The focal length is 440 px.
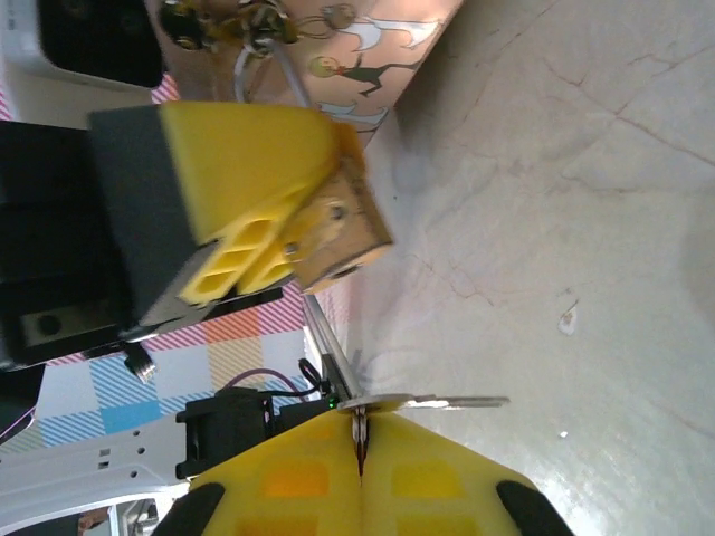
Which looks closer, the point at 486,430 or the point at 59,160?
the point at 59,160

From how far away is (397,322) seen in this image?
26.0cm

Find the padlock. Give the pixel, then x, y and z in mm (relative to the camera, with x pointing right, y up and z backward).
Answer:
(350, 229), at (0, 10, -104)

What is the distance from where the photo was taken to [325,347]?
1.765ft

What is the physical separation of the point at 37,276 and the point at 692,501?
165mm

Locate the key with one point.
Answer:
[436,401]

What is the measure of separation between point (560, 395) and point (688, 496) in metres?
0.038

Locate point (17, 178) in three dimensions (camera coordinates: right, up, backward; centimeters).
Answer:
(-9.0, 2.5, -11.6)

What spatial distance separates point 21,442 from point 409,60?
828 millimetres

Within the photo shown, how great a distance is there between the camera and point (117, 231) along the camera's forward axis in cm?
12.0

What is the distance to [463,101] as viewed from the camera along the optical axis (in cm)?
15.9

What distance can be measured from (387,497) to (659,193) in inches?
3.14

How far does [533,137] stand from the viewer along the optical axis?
4.89 inches

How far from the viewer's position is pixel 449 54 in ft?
0.542

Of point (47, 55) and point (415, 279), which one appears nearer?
point (47, 55)

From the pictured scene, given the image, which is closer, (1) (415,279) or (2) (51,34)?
(2) (51,34)

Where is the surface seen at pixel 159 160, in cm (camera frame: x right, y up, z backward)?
(-4.6, 2.6, -10.5)

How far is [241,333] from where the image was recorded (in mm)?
722

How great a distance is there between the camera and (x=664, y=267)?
89mm
